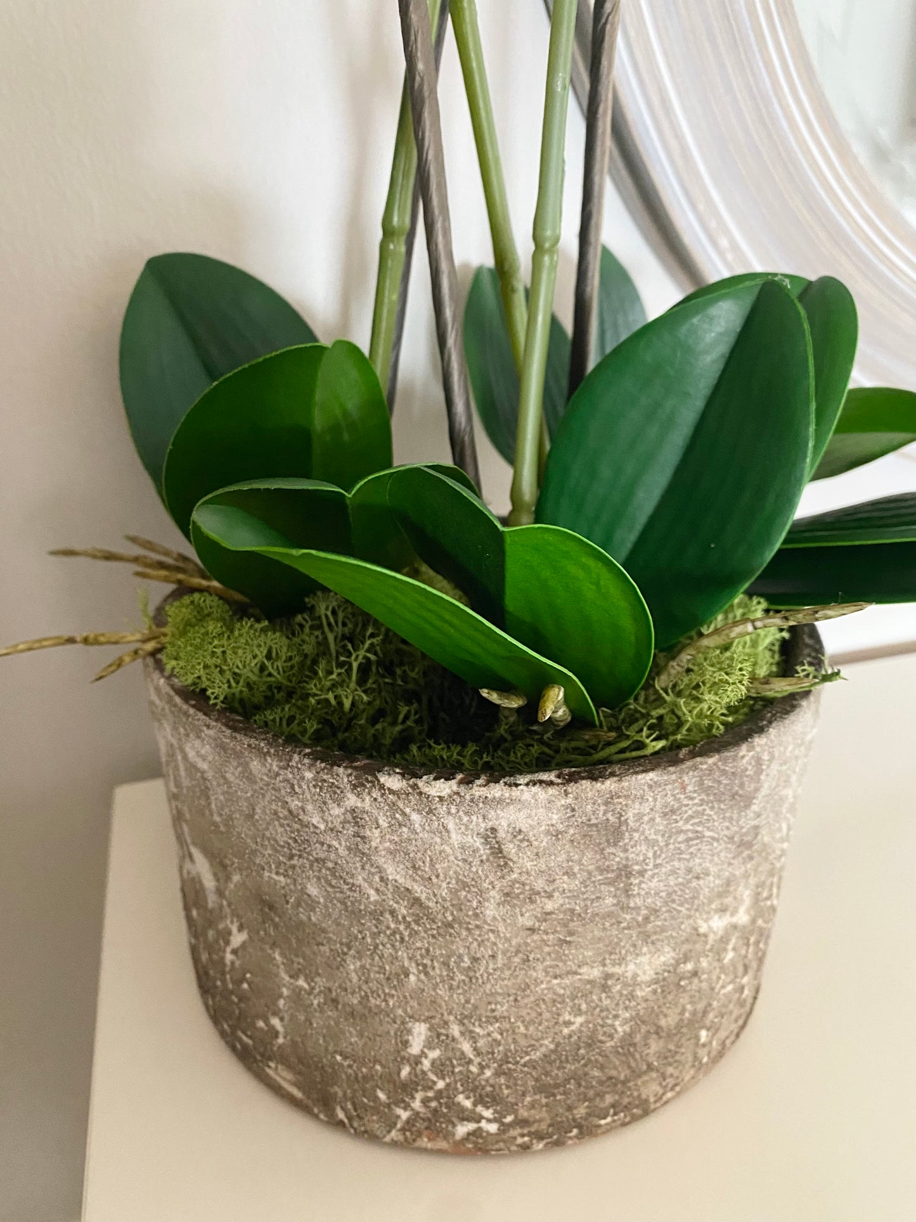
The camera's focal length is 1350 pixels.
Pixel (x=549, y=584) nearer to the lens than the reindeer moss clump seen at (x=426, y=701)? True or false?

true

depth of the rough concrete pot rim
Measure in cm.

approximately 40.5 centimetres

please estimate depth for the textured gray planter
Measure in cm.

approximately 40.1 centimetres

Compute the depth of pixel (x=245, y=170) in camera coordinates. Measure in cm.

approximately 53.9 centimetres

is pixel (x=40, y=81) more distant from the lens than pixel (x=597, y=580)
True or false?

true

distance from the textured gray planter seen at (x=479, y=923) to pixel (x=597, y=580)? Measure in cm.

approximately 11.1 centimetres

